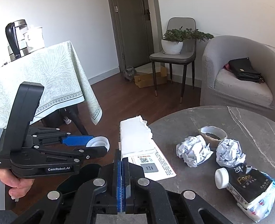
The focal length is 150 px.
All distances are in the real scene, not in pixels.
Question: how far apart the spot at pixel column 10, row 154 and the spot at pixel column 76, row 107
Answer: Roughly 1.35 m in a straight line.

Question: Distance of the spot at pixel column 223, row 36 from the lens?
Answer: About 1.09 m from the camera.

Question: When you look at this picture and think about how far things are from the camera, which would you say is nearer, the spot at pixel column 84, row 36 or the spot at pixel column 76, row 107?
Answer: Should be the spot at pixel column 76, row 107.

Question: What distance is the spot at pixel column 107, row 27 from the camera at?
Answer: 1.99 m.

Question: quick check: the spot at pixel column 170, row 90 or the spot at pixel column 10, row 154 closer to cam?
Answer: It's the spot at pixel column 10, row 154.

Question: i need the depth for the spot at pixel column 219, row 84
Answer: 0.91 m or so.

